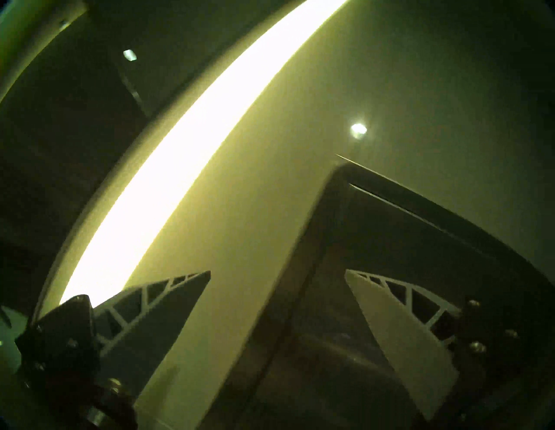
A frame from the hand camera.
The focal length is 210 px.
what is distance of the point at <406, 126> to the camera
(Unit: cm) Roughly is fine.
Maybe 25 centimeters.
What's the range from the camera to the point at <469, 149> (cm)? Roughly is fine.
Maybe 23 centimeters.
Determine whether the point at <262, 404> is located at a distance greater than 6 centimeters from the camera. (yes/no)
Yes
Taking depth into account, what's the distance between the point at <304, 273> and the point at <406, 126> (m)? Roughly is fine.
Somewhere around 0.22 meters.
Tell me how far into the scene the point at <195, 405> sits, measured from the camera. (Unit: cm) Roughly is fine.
Approximately 16 centimeters.
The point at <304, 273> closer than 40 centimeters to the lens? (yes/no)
Yes
